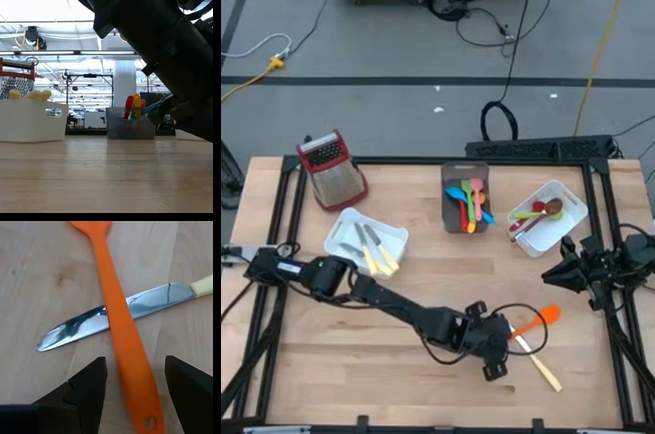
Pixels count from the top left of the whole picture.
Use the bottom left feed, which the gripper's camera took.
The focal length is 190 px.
1. How close are the fingertips to the cream-handled knife located at x=161, y=294, distance-wise? Round it.
The gap is 4 cm.
